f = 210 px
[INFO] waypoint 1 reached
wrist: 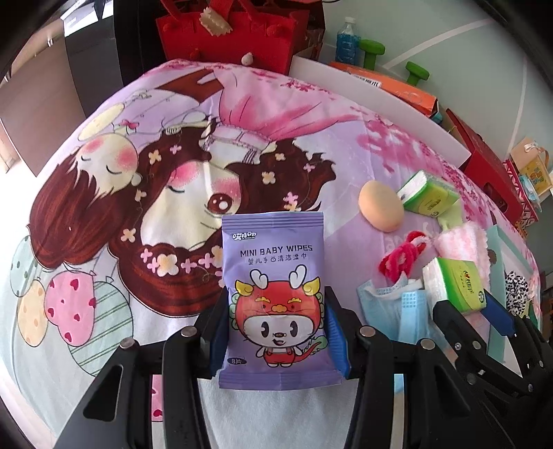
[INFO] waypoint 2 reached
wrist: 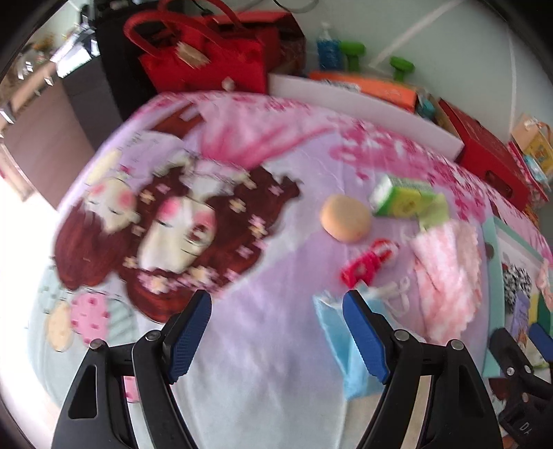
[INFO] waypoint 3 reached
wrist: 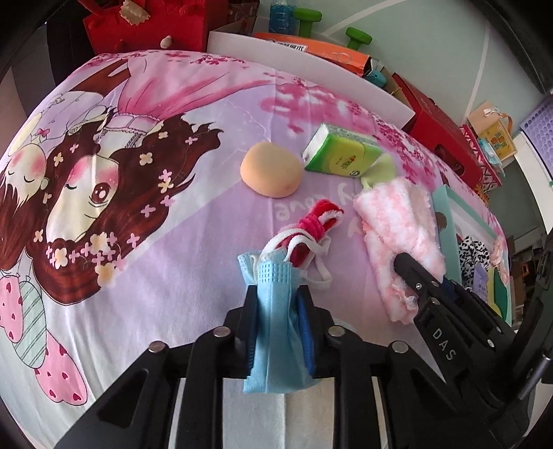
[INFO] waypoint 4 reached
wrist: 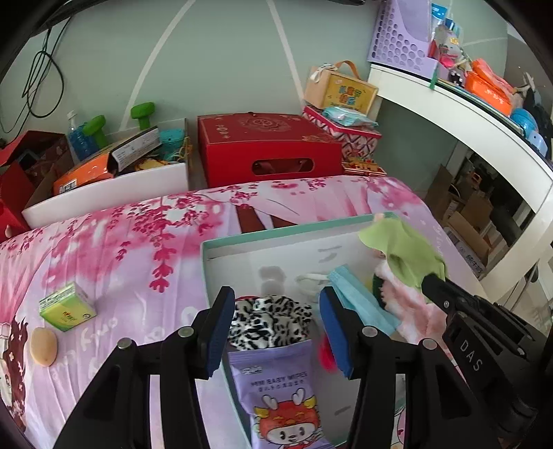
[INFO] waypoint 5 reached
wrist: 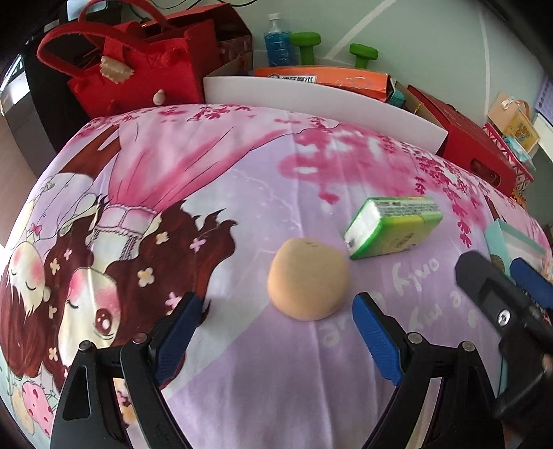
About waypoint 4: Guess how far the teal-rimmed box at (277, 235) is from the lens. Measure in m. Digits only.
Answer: 0.259
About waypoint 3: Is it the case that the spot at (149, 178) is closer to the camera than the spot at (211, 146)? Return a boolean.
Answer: true
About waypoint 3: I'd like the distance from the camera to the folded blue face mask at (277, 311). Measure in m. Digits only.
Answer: 0.098
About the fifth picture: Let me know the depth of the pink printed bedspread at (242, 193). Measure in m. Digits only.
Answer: 0.164
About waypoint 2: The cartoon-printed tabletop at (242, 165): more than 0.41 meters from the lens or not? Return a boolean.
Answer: false
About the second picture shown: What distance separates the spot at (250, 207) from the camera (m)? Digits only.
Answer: 0.207
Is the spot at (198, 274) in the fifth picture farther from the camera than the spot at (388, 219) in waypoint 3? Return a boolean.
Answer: false
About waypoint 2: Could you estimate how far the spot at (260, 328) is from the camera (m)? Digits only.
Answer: 0.153
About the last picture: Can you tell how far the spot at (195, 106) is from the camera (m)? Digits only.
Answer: 0.254
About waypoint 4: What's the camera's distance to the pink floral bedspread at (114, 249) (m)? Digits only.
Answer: 0.228
